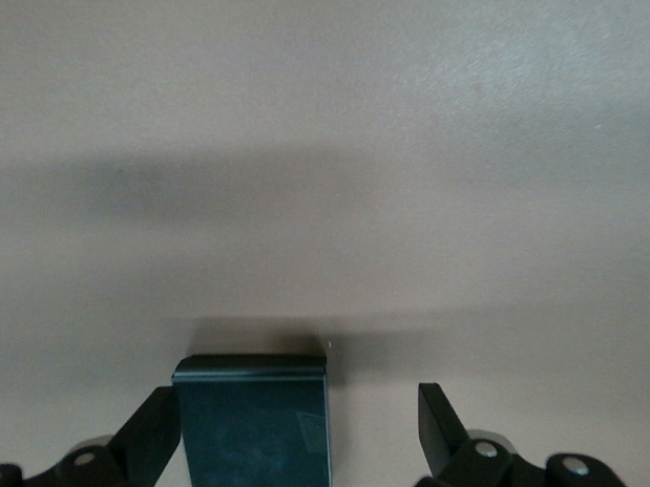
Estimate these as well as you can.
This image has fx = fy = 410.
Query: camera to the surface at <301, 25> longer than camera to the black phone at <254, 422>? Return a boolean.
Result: False
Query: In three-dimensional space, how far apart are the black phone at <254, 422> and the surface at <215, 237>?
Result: About 88 millimetres
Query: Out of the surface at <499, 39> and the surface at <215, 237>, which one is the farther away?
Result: The surface at <215, 237>
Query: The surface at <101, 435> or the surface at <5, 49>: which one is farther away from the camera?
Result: The surface at <101, 435>
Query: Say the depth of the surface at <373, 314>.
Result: About 189 millimetres
